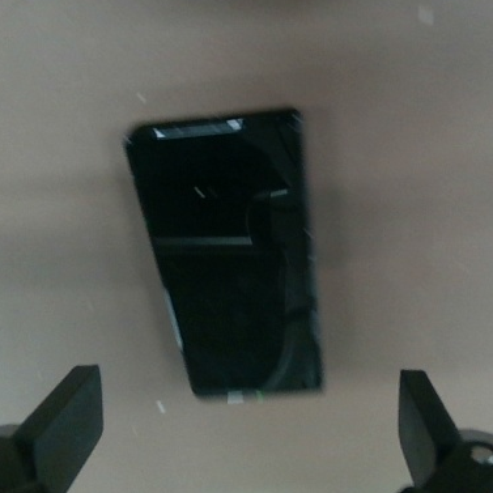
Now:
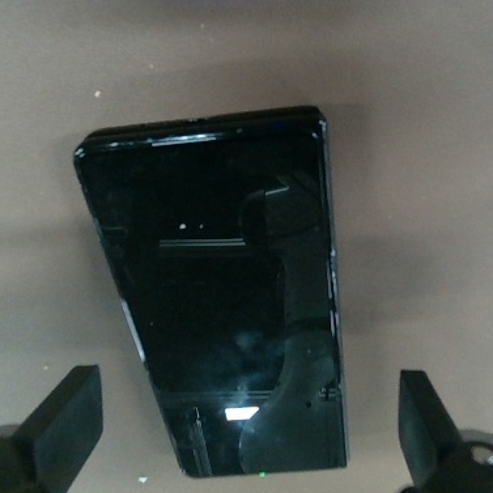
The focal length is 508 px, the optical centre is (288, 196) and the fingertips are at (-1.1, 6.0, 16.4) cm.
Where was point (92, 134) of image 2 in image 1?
[133, 124]
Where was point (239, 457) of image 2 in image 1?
[240, 385]
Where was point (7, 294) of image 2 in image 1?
[58, 240]
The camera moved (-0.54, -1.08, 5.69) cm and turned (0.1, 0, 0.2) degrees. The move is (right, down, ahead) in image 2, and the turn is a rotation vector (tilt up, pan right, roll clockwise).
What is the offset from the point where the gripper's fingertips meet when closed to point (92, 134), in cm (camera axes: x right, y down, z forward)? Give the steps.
In image 1: (133, 124)
Lens distortion: small
With the camera's turn undone = (133, 124) rotated by (-0.1, 0, -0.2) degrees = (133, 125)
Disparity in x = 133 - 92 = 41 px
Pixels from centre = 133 - 288 = -155 px
Depth = (focal length * move right - pixels from centre * move ahead) / disparity = (508 * (-0.54) - (-155) * 5.69) / 41 = (-274.32 - (-881.95)) / 41 = 607.63 / 41 = 14.8 cm
Right of the camera = (x - centre x) * depth / focal length = (92 - 288) * 14.8 / 508 = -5.7 cm
Down from the camera = (y - centre y) * depth / focal length = (134 - 196) * 14.8 / 508 = -1.8 cm
Offset = (right, down, depth) - fingertips = (-5.7, -1.8, 14.8) - (-1.1, 6.0, 16.4) = (-4.6, -7.8, -1.6) cm
Between the fingers? no
